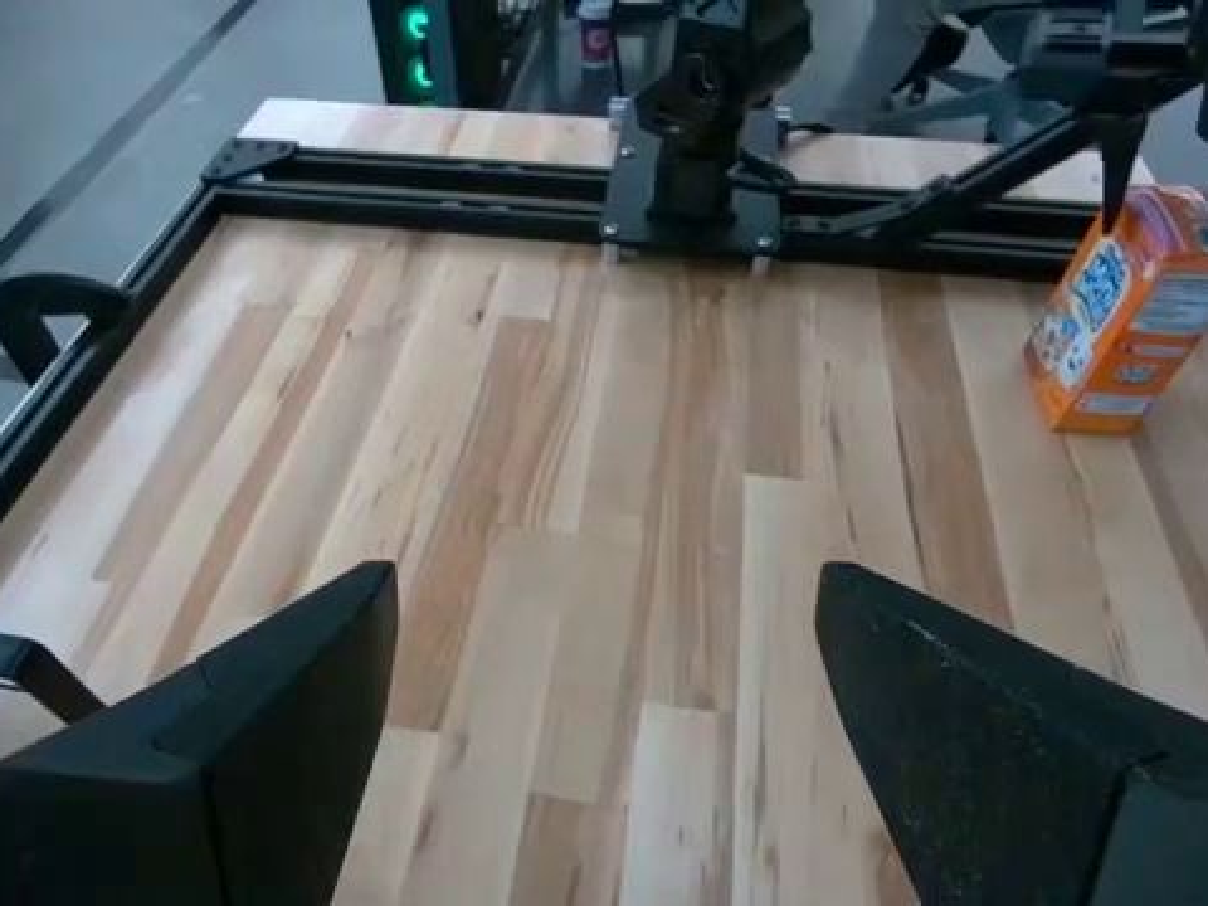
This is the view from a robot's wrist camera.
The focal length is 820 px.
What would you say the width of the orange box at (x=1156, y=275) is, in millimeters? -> Approx. 78mm
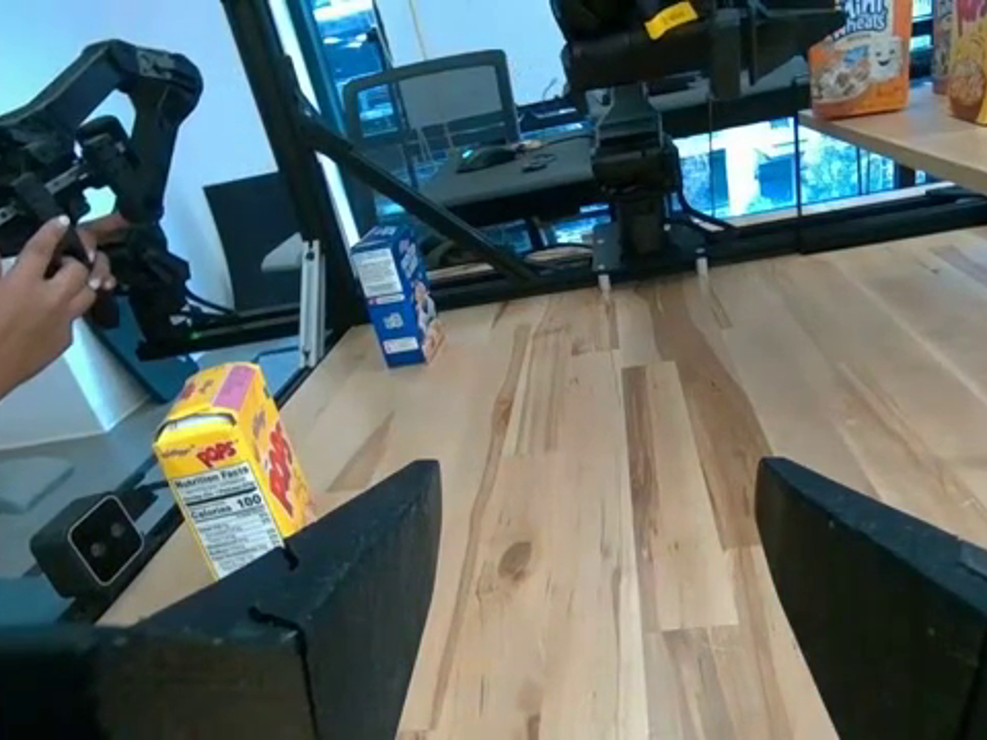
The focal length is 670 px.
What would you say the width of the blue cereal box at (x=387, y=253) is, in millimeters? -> Approx. 65mm
